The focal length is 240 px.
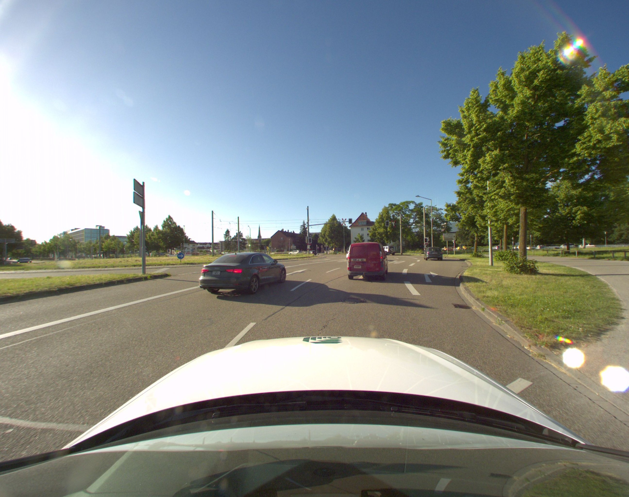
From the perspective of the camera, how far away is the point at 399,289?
844 centimetres

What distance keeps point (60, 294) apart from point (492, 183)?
1757 cm

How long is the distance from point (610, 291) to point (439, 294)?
15.6 ft

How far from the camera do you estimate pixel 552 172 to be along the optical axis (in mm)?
10404

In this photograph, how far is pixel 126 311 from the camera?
583 centimetres

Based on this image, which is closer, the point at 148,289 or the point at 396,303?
the point at 396,303

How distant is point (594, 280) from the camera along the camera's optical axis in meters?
8.86

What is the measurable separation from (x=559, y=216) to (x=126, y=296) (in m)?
35.9

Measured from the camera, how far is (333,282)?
10331mm

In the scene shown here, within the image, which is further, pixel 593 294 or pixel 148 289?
pixel 148 289

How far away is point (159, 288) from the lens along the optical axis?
9.22 m

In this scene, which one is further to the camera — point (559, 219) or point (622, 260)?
point (559, 219)

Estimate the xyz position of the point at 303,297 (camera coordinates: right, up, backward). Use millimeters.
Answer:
(-470, -1543, -7303)

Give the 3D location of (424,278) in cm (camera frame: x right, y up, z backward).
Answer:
(501, -148, -1112)

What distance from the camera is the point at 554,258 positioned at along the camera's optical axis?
20329 mm

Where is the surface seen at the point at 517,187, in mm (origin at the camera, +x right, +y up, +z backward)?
(7778, 2280, -9192)

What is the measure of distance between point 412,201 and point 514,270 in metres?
53.9

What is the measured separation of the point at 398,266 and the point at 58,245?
317ft

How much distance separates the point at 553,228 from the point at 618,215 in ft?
26.0

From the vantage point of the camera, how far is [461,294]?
7.65m

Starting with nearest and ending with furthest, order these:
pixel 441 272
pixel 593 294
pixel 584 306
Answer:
pixel 584 306
pixel 593 294
pixel 441 272

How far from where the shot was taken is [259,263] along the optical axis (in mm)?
8718

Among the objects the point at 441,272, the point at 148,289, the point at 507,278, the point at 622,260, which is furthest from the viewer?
the point at 622,260
